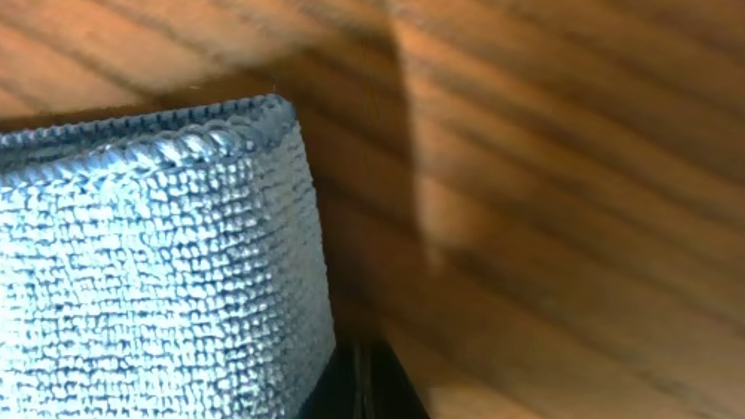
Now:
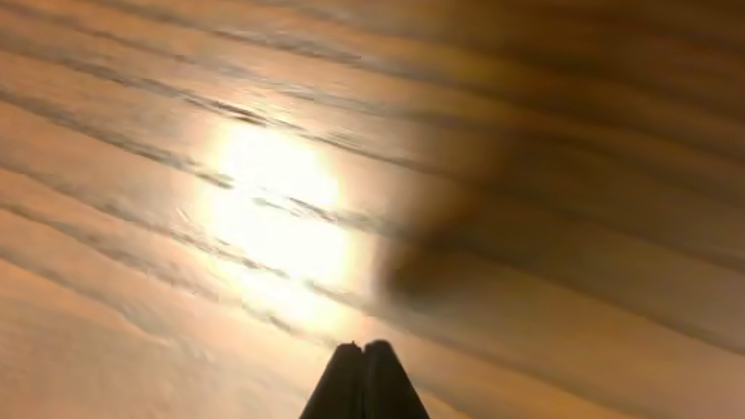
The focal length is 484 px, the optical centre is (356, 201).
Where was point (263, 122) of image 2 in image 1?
out of view
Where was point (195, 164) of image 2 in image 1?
[634, 356]
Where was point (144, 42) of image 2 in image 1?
[658, 227]
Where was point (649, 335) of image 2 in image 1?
out of view
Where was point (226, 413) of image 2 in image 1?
out of view
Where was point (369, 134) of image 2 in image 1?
out of view
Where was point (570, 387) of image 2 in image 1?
out of view
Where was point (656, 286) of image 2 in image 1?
out of view
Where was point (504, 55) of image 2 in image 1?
out of view
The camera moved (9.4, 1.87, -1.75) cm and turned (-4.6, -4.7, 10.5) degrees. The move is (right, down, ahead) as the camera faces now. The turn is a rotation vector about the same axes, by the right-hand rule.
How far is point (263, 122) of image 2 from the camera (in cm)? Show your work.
Match in image 1: out of view, so can't triangulate
Depth ≈ 9.3 cm
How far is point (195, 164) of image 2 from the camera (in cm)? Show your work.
Match in image 1: (634, 356)
Lens distortion: small
With the camera's turn undone = (634, 356) rotated by (4.6, 4.7, -10.5) degrees = (705, 263)
Shift in x = 705 - 195 = 510 px
Pixels from centre = 705 - 356 = 349 px
Depth = (focal length * move right - pixels from centre * move ahead) / shift = (484 * 9.4 - 349 * (-1.75)) / 510 = (4549.6 - (-610.75)) / 510 = 5160.35 / 510 = 10.1 cm
